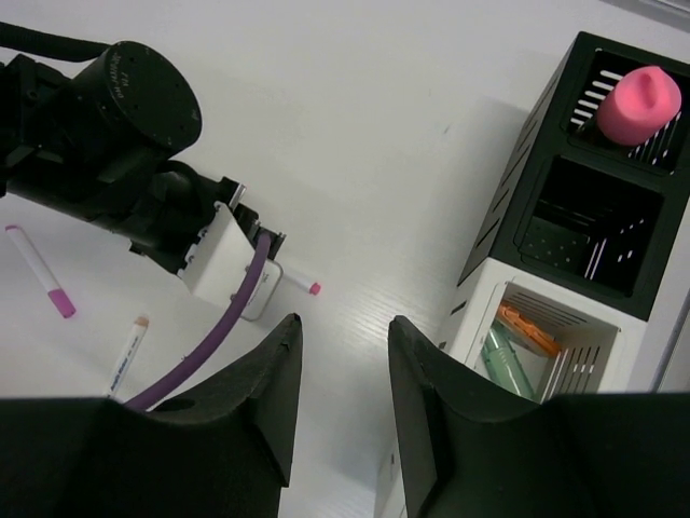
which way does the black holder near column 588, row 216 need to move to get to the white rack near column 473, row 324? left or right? left
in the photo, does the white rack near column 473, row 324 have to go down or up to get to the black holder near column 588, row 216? up
